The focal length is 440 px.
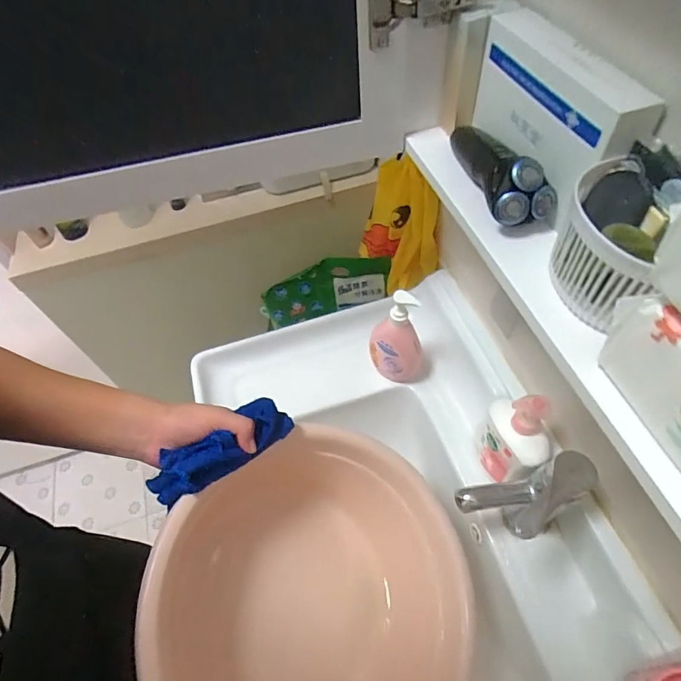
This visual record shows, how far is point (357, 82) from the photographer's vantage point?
47.0 centimetres

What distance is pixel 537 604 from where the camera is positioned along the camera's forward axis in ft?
1.93

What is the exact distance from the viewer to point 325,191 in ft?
3.17

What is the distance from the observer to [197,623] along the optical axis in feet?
1.77

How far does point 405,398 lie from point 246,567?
34.2cm

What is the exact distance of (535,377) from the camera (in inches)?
25.40

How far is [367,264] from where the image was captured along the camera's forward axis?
848 millimetres

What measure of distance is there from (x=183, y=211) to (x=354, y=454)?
0.67 meters

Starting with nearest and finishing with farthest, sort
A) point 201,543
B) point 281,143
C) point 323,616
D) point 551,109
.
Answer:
point 551,109 < point 281,143 < point 323,616 < point 201,543

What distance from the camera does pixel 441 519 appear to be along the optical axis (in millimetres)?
574

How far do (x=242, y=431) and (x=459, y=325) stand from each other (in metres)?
0.44

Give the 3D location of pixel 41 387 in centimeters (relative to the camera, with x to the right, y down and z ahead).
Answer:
(-29.6, 4.7, 43.8)

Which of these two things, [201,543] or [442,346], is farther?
[442,346]

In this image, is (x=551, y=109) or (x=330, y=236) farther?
(x=330, y=236)

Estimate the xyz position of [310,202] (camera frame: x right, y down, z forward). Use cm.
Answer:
(-6.6, -29.7, 95.1)

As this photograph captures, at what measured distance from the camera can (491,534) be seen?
627mm

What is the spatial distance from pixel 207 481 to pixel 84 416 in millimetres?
142

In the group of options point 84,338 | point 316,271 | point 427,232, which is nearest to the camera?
point 427,232

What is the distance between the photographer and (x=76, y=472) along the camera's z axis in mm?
1424

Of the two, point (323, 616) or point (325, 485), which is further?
point (325, 485)

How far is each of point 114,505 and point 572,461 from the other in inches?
55.29

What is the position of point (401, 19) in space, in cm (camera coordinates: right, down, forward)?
(5.7, -29.8, 41.1)

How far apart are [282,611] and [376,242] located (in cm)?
62.6
